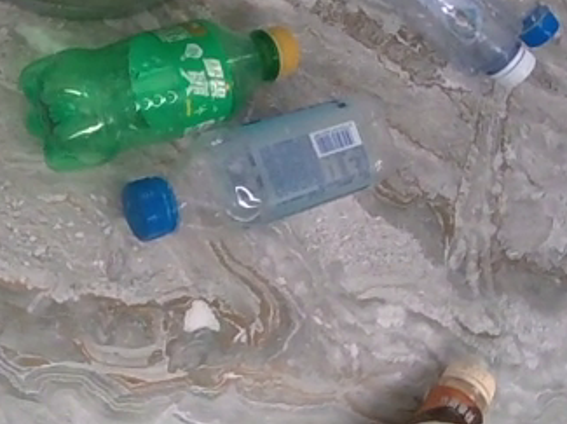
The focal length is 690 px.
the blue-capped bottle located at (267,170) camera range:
14 inches.
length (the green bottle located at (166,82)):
6 inches.
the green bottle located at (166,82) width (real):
2 inches.
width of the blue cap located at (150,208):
1 inch.
